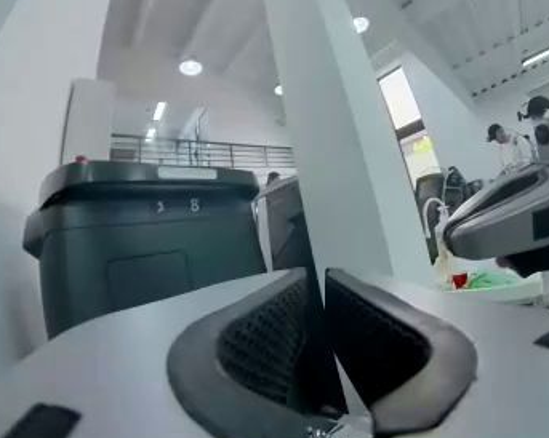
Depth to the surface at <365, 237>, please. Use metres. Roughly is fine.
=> 0.54
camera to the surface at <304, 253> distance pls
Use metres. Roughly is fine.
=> 0.89
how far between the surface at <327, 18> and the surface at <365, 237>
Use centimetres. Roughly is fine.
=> 60
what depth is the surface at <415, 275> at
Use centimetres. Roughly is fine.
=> 52
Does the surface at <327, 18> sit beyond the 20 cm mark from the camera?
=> yep
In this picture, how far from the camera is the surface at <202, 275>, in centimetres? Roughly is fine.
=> 52
